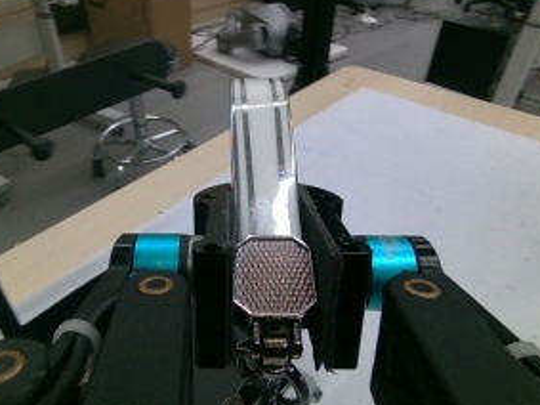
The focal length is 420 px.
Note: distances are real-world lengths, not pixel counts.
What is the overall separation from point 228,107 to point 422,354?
6.581 ft

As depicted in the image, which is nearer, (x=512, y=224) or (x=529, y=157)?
(x=512, y=224)

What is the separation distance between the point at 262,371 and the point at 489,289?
323 millimetres

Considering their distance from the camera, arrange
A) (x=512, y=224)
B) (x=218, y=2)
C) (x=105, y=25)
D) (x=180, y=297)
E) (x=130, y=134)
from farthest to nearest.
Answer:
(x=218, y=2), (x=105, y=25), (x=130, y=134), (x=512, y=224), (x=180, y=297)

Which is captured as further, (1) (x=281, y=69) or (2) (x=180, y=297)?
(1) (x=281, y=69)

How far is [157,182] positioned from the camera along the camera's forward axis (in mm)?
469

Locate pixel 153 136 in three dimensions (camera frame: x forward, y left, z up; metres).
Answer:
(1.732, 0.502, 0.283)

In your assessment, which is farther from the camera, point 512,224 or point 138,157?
point 138,157

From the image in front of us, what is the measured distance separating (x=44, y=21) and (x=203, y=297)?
193.8cm

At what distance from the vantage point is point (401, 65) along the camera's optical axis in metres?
2.55

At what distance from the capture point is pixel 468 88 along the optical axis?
206.6 centimetres

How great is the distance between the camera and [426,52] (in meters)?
2.73

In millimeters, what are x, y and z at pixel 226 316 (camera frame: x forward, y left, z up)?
(79, 9, -22)

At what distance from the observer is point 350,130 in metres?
0.54

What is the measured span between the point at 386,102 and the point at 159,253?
0.58 meters

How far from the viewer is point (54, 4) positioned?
6.876 ft

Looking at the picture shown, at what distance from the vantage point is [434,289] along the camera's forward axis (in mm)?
72

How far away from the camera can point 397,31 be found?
3.05m

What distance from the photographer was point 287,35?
231.3 cm

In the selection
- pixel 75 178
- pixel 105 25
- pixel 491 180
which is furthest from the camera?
pixel 105 25

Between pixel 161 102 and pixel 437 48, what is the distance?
1.38m

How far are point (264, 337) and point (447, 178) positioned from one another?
435 mm

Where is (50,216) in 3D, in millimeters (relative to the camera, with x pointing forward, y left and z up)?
(1358, 761, -50)
